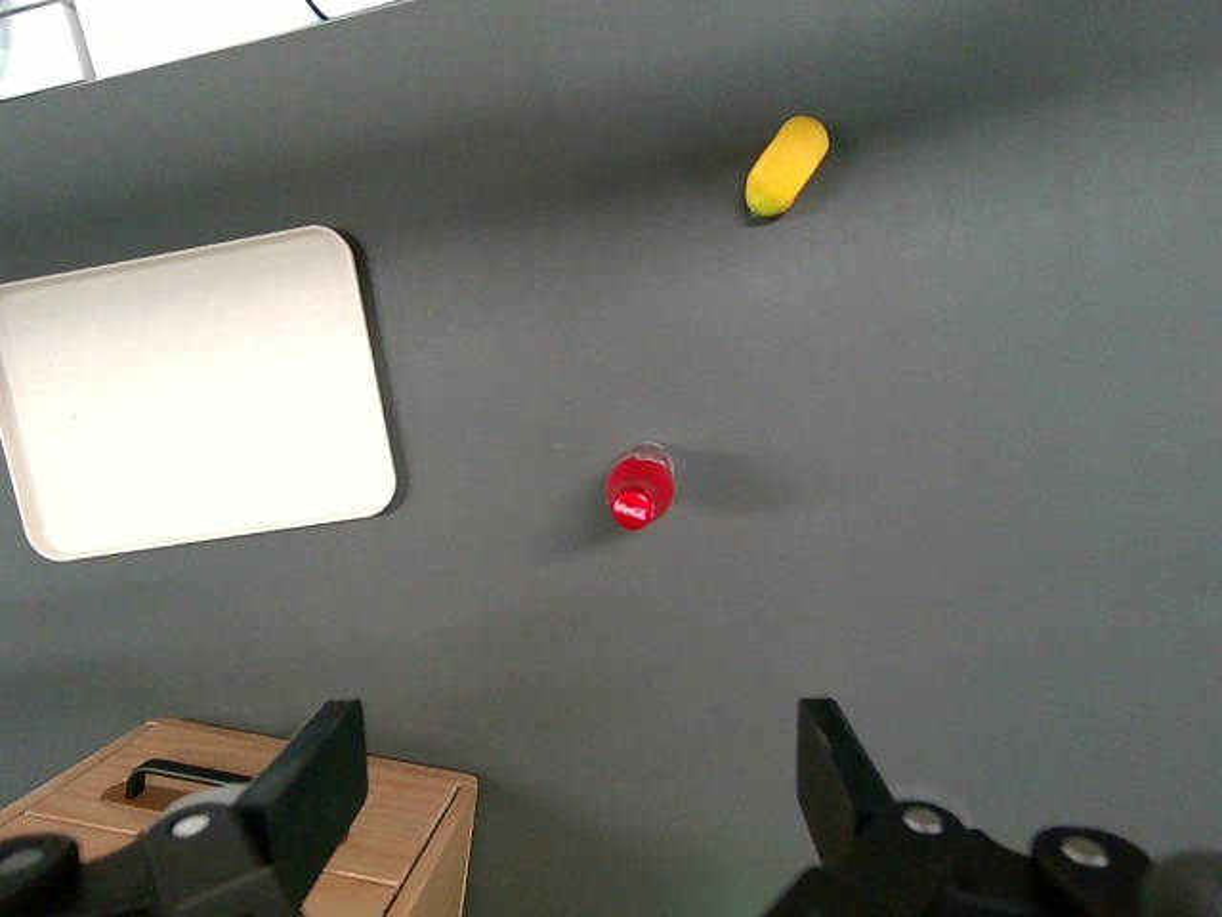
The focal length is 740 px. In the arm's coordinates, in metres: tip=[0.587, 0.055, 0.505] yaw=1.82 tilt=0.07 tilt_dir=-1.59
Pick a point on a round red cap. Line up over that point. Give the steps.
Round red cap: at (634, 507)
Where the gripper would land: (644, 478)
Error right in the image ≈ -0.005 m
Error up in the image ≈ -0.012 m
Image right, in the arm's axes = (cos(yaw), sin(yaw)) = (cos(1.82), sin(1.82)) = (-0.247, 0.969)
Image up, in the arm's axes = (-sin(yaw), cos(yaw)) = (-0.969, -0.247)
Move = error right × image right + error up × image up = -0.005 × (-0.247, 0.969) + (-0.012) × (-0.969, -0.247) = (0.013, -0.002) m
Target = tip + move = (0.587, 0.055) + (0.013, -0.002) = (0.600, 0.053) m
Distance to move = √(0.013² + (-0.002)²) = 0.013 m
Already lined up (within 0.02 m)? 0.013 < 0.02, so yes
